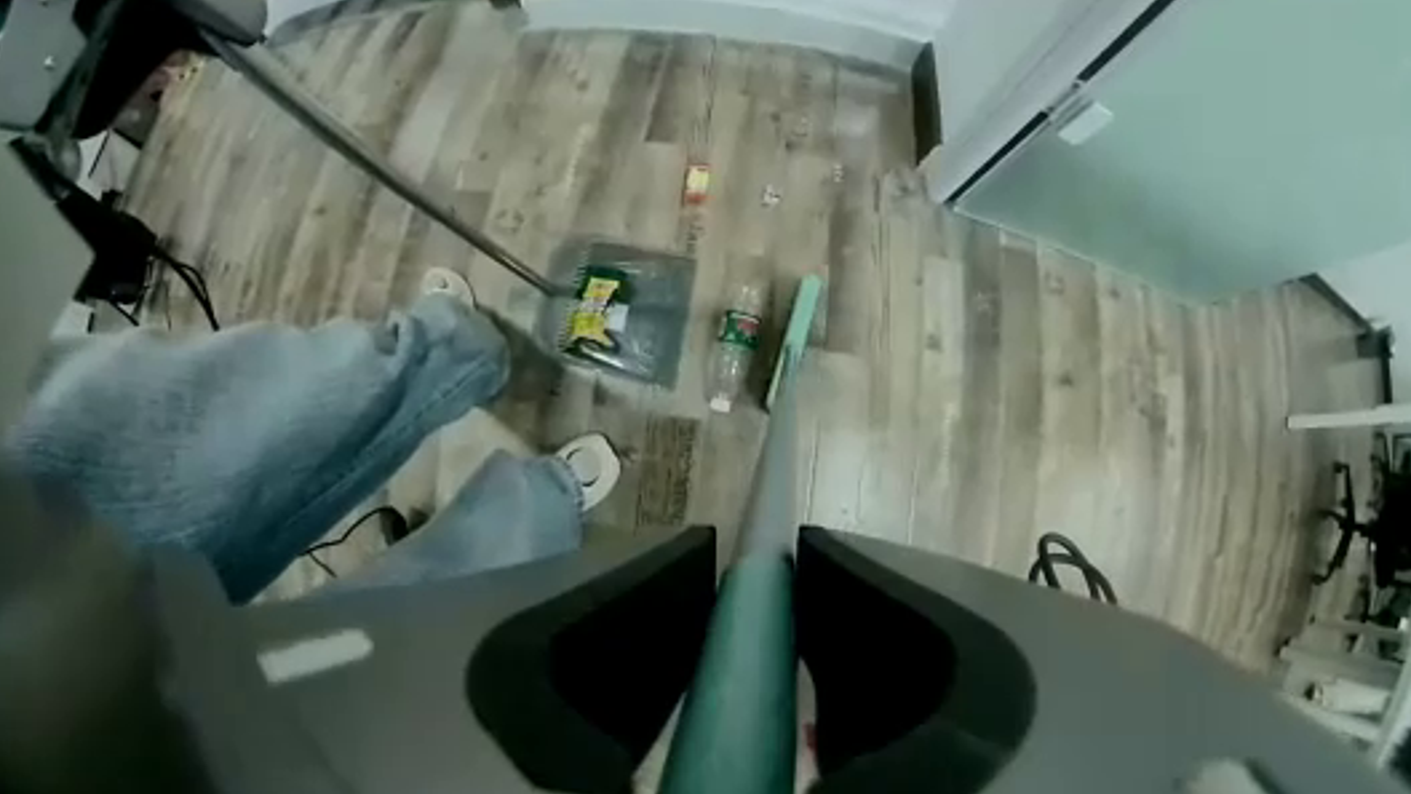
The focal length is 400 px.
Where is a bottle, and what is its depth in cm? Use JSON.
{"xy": [738, 330], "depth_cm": 74.9}
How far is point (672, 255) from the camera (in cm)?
80.4
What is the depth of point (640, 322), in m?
0.775
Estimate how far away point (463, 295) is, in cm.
74.2
